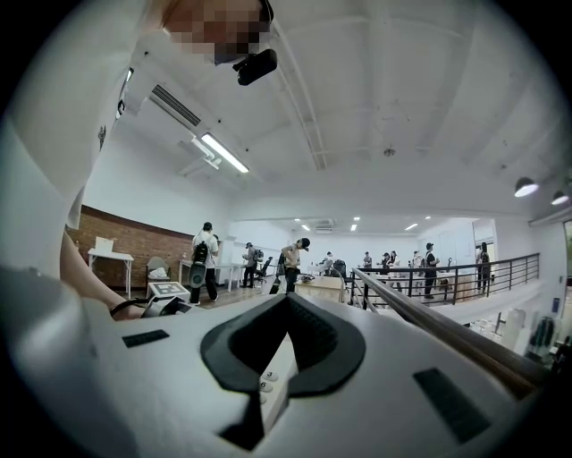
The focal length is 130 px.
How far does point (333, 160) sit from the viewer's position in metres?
3.055

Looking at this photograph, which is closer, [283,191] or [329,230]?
[283,191]

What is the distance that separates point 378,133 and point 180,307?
3343mm

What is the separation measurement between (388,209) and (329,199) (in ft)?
4.498

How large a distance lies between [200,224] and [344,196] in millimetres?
3740

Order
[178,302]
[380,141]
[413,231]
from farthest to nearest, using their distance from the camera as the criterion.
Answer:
[413,231] → [380,141] → [178,302]

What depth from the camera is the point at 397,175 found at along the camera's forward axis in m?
2.556

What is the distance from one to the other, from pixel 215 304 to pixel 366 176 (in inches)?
174.02

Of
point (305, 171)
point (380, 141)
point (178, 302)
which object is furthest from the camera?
point (305, 171)

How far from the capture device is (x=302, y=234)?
204.89 inches

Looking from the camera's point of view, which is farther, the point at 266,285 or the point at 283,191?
the point at 266,285

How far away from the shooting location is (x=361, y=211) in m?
2.797

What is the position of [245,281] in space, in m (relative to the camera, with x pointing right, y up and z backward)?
(-1.483, -1.870, -4.301)

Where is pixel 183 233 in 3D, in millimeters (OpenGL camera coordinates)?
(-2653, -187, -2902)

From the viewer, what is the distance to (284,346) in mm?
489

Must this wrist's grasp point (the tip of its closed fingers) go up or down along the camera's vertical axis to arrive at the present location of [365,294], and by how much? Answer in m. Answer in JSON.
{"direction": "down", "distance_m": 0.642}

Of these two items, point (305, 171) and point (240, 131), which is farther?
point (305, 171)

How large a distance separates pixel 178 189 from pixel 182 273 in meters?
2.097

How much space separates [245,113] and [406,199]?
3735mm

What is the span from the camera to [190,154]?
2495 millimetres

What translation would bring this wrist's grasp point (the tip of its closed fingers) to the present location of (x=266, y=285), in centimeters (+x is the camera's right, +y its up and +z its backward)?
(-81.1, -214.5, -462.6)

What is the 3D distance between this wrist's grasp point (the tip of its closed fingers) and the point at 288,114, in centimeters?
258.3

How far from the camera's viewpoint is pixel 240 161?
2454 mm

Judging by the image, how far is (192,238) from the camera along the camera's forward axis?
3107mm

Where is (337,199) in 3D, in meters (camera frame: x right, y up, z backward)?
(1.129, 0.619, -3.011)

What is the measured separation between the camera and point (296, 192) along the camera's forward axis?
3409 mm

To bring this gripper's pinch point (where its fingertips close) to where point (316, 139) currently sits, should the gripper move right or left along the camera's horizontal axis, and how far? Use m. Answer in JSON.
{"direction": "right", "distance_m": 0.584}
